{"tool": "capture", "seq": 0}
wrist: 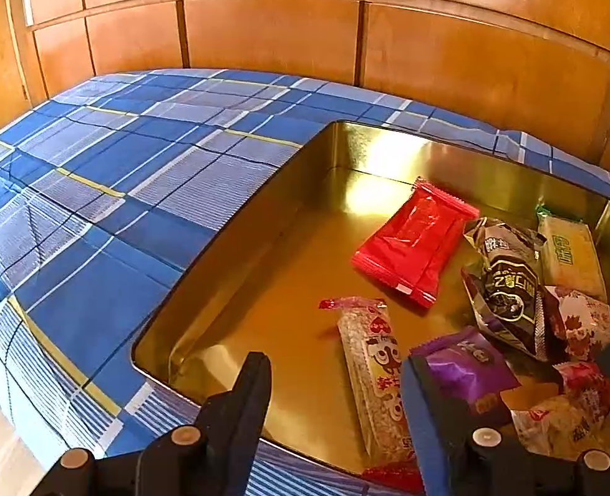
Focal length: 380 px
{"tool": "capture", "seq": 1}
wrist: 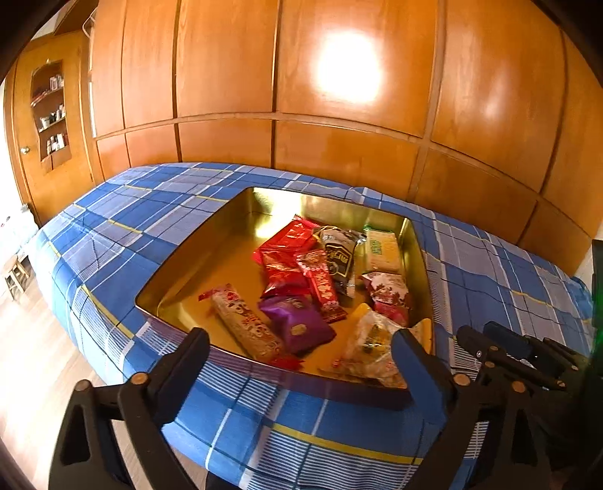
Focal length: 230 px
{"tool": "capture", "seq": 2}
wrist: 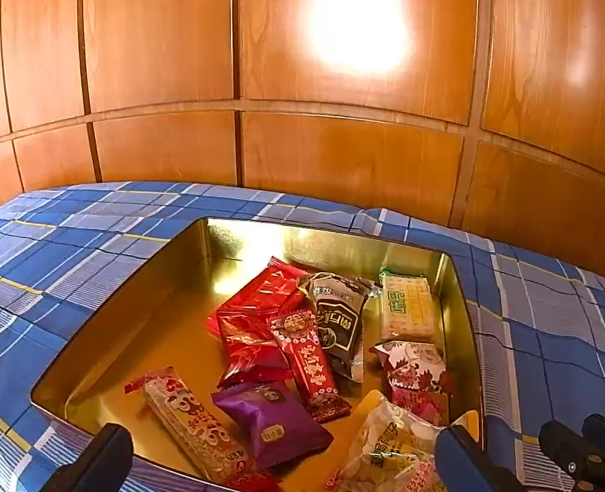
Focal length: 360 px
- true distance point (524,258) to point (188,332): 48 cm
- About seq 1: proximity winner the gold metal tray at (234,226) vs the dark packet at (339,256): the dark packet
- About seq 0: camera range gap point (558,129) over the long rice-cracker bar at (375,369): 27 cm
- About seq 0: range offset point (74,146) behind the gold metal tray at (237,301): 21 cm
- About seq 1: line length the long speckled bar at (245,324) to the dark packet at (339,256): 14 cm
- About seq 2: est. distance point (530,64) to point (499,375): 45 cm
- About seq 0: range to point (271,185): 27 cm
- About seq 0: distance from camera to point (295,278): 27 cm
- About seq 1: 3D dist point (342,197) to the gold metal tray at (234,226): 24 cm
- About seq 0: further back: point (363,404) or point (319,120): point (319,120)
